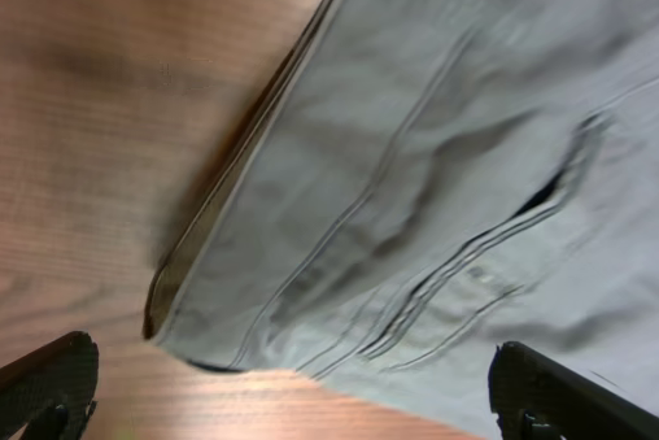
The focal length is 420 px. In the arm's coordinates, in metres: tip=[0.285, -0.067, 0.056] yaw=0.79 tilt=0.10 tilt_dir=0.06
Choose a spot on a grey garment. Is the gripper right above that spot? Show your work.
Grey garment: pixel (491, 91)
Where the gripper would land: (283, 214)
Offset right in the picture ≈ 0.067 m
Offset up in the picture ≈ 0.043 m
Picture right, in the arm's axes = (cos(yaw), sin(yaw)) = (cos(0.79), sin(0.79)) = (0.704, 0.710)
Picture up, in the arm's axes = (-sin(yaw), cos(yaw)) = (-0.710, 0.704)
Move = offset right * picture right + offset up * picture up = 0.067 * (0.704, 0.710) + 0.043 * (-0.710, 0.704) = (0.017, 0.078) m
Goal = tip + move = (0.285, -0.067) + (0.017, 0.078) = (0.302, 0.011) m
Length of the move = sqrt(0.017^2 + 0.078^2) = 0.080 m
Lined up (within 0.02 m)? 0.080 >= 0.02, so no
